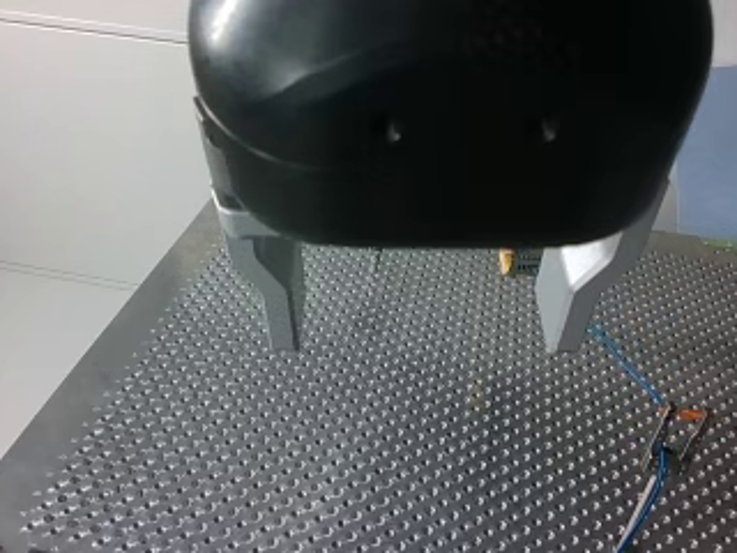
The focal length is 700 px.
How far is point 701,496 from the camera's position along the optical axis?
62.3 centimetres

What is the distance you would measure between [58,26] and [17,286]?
29.60 inches

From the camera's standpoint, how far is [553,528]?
1.916 feet

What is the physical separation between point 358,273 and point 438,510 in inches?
14.06

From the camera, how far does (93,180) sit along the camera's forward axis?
1760 millimetres

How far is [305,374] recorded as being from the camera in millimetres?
718

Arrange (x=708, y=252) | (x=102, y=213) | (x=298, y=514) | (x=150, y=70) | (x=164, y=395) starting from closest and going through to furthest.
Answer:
(x=298, y=514)
(x=164, y=395)
(x=708, y=252)
(x=150, y=70)
(x=102, y=213)

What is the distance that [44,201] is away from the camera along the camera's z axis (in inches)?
72.00

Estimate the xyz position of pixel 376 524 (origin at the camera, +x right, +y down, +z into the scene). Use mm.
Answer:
(7, 206, 577)

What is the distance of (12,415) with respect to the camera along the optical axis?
5.133ft

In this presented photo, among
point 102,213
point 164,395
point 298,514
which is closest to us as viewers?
point 298,514

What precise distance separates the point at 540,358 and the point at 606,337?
0.256 ft

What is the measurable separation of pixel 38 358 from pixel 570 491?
147.9 centimetres

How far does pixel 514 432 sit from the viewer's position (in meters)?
0.673

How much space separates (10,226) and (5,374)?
444mm

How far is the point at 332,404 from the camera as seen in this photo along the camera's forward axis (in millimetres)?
686

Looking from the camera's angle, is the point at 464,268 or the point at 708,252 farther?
the point at 708,252

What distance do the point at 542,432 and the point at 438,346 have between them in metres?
0.151

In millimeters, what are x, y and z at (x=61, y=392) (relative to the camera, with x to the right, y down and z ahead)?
(-296, 112, 675)

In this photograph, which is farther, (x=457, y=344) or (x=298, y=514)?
(x=457, y=344)

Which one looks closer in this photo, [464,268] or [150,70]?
[464,268]

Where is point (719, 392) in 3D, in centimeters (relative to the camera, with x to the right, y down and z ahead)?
(37.2, 12.3, 73.7)

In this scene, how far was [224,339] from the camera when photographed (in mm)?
755
